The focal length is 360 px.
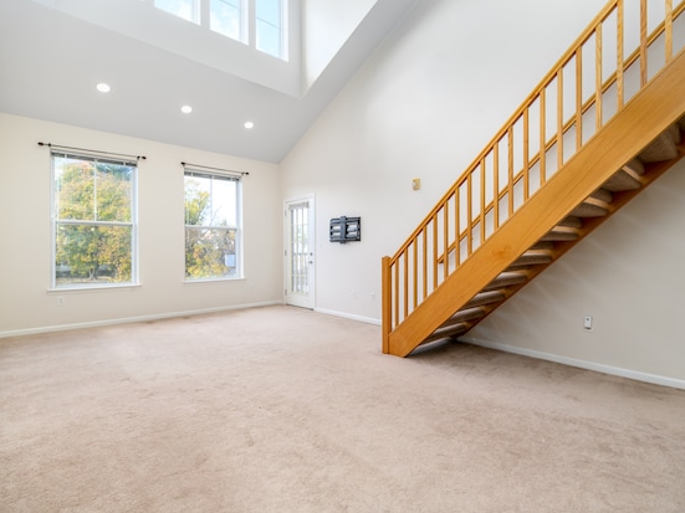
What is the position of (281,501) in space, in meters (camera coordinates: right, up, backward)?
(-0.26, -1.06, -1.58)

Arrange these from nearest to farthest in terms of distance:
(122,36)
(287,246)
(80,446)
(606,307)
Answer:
(80,446) → (606,307) → (122,36) → (287,246)

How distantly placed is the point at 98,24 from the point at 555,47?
4.65 meters

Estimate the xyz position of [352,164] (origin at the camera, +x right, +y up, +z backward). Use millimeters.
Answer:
(157, 1392, -5431)

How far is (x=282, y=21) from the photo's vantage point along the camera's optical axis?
5.47 m

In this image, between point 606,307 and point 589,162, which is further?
point 606,307

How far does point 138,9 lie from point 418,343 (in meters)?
4.77

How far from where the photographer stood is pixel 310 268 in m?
6.26

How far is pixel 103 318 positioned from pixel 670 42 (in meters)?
6.52

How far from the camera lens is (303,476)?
1.75 meters

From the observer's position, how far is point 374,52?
200 inches

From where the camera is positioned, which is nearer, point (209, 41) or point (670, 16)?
point (670, 16)

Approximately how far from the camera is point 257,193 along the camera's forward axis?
6742mm

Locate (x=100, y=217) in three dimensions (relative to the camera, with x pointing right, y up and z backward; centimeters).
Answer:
(-342, 55, -521)

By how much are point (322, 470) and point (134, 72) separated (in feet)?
16.1

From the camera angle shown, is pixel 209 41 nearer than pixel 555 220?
No

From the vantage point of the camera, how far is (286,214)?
6.92 m

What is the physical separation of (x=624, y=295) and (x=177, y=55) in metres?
5.40

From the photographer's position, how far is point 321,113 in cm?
599

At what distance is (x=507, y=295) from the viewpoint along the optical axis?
3587 mm

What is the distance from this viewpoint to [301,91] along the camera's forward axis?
18.2ft

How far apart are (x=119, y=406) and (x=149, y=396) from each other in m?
0.20

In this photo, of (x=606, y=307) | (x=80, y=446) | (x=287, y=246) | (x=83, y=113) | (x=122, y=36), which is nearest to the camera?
(x=80, y=446)
